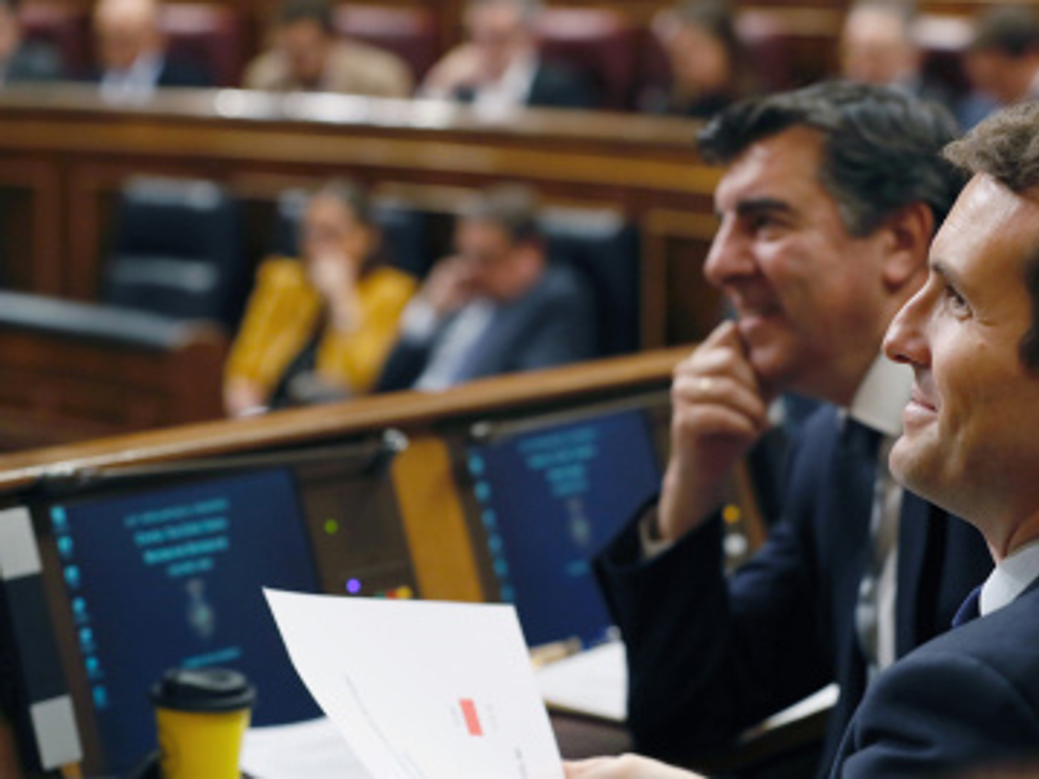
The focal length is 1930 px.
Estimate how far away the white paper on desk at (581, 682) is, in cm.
178.0
